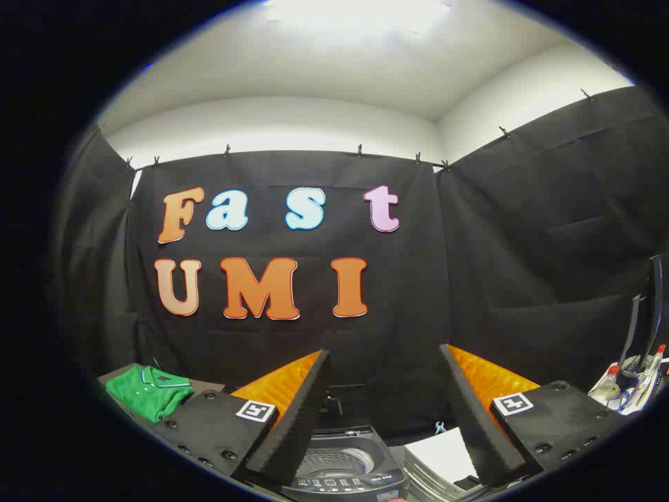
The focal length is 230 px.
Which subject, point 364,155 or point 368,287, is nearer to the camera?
point 368,287

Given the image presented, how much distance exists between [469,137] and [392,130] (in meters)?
0.82

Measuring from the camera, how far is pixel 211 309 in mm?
1014

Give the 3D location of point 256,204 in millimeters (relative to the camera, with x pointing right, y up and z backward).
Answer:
(-429, 284, -1170)

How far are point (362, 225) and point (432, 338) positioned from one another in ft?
2.59

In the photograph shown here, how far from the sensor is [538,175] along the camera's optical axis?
635 mm

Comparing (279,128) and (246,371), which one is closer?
(246,371)

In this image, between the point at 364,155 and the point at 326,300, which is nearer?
the point at 326,300

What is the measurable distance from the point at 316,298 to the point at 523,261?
96.0 centimetres

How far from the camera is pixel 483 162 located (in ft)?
3.27

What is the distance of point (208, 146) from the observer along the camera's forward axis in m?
1.31

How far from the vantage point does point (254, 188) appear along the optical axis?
1201 mm

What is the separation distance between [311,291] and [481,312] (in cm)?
83.0

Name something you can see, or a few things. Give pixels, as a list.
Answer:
- washing machine (342,470)
- green shirt (148,392)
- tabletop (205,385)

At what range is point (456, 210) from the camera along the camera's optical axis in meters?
1.18

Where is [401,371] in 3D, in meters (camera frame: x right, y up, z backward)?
(0.321, -0.724, -1.003)

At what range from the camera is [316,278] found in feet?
3.55

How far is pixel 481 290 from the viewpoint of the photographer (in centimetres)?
91.1
